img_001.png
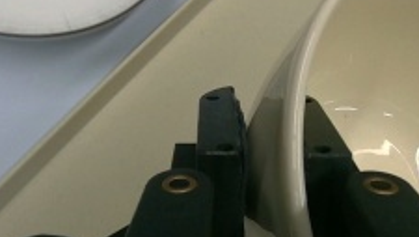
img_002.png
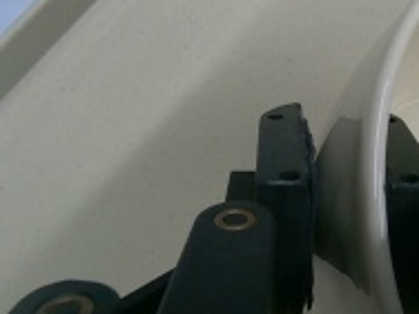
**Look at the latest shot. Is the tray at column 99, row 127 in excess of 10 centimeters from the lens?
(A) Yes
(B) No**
A

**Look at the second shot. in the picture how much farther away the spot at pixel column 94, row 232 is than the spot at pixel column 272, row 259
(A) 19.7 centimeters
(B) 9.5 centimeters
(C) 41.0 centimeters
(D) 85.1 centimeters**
B

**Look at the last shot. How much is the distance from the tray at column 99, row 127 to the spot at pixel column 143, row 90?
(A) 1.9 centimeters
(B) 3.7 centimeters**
A

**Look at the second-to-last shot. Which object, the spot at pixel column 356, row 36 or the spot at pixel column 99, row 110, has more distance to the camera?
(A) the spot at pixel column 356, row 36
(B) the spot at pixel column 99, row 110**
B

